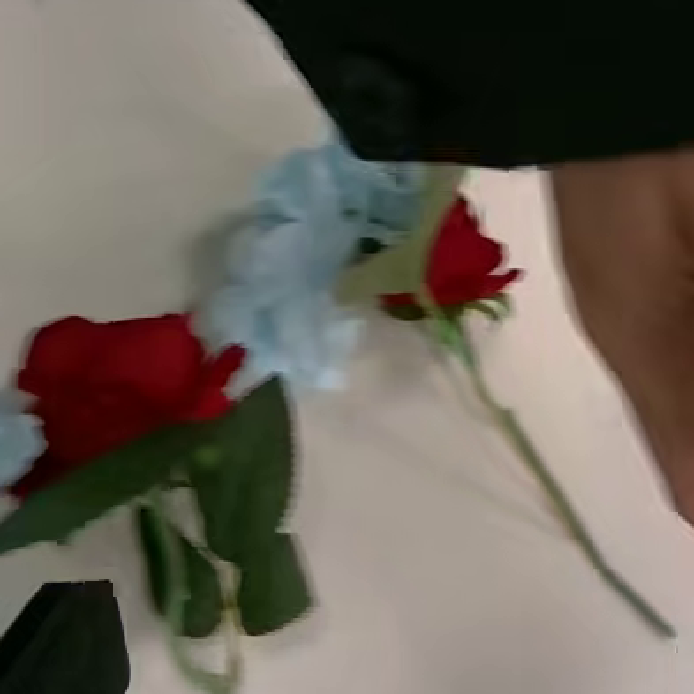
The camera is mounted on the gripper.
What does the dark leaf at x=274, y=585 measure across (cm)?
2.6 cm
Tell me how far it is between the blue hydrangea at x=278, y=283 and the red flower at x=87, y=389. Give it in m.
0.083 m
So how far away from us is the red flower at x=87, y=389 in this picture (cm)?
24.3 cm
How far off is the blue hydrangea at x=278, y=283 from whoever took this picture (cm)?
29.2 cm
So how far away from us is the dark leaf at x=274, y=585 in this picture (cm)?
26.2 cm
